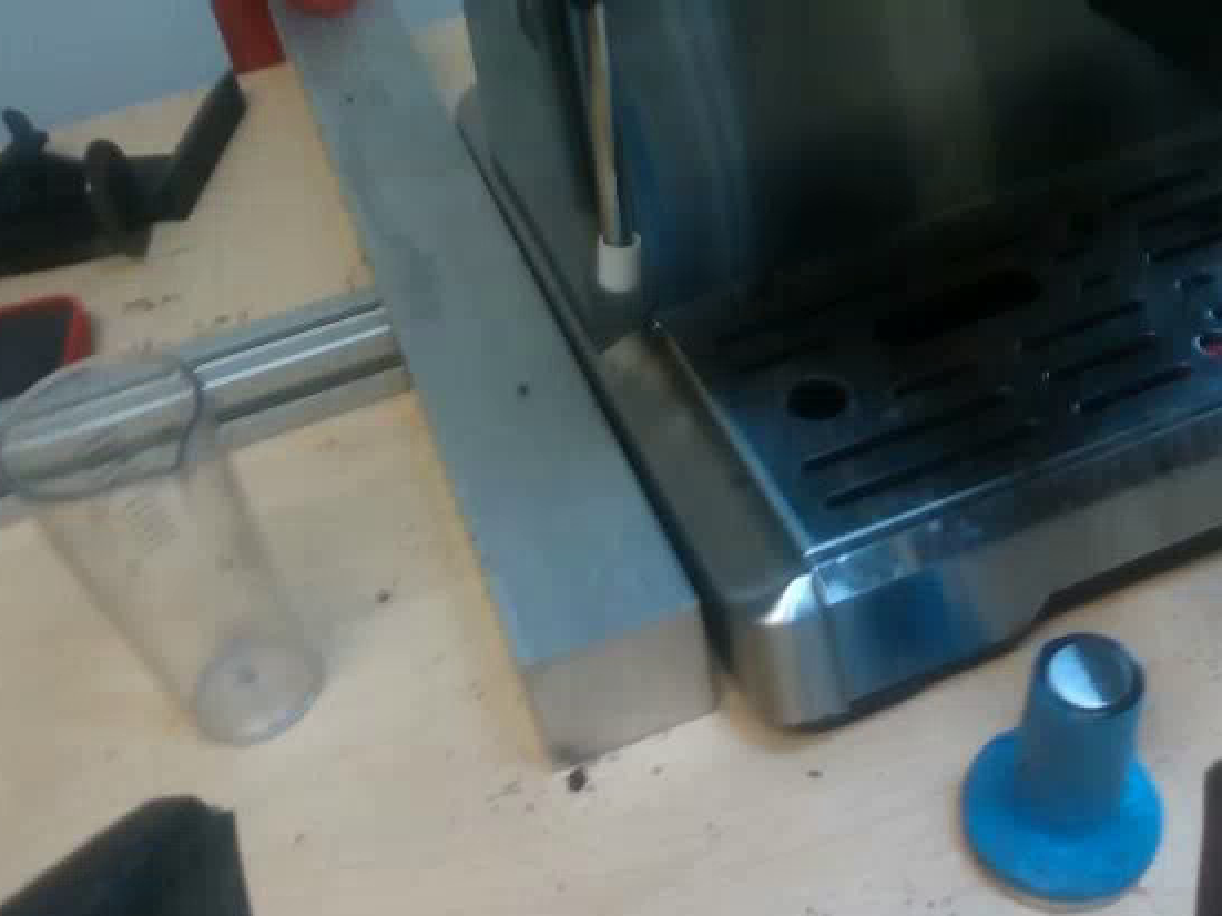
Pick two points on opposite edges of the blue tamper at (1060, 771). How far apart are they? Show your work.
Real size ~ 4.6 cm
Edge pixels: (965, 785), (1138, 761)
Size in the image = sqrt((1138 - 965)**2 + (785 - 761)**2) = 175 px
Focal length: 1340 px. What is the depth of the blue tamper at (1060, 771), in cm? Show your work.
Distance = focal length * real size / size in the image = 1340 * 4.6 / 175 = 35.2 cm
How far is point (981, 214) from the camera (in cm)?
44.7
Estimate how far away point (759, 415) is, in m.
0.39
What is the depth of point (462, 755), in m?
0.39
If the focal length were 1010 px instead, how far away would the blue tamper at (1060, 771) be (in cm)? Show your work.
Distance = focal length * real size / size in the image = 1010 * 4.6 / 175 = 26.5 cm
